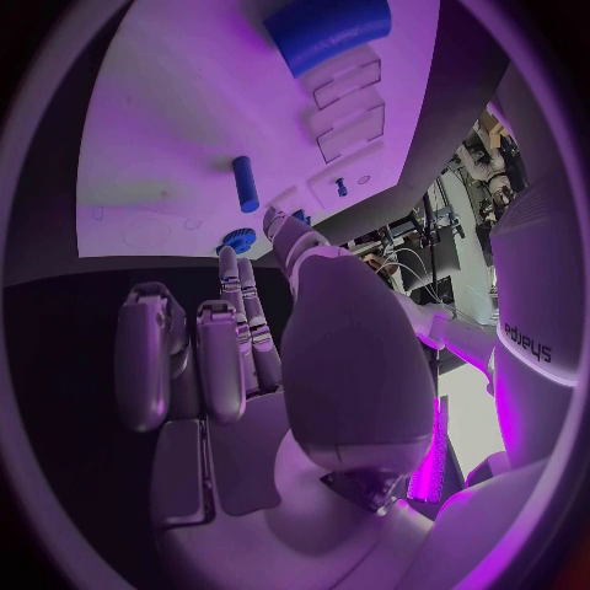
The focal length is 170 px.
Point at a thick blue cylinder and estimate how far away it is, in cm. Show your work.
Location: (242, 169)
Edge pixels: (240, 156), (251, 212)
Size in pixels = √((251 − 240)² + (212 − 156)²) = 57 px
Real size ≈ 4.4 cm
Depth = focal length × real size ÷ size in pixels = 170 × 4.4 ÷ 57 = 13.1 cm
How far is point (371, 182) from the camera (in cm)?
24.0
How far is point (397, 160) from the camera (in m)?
0.197
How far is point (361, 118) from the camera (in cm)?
10.4
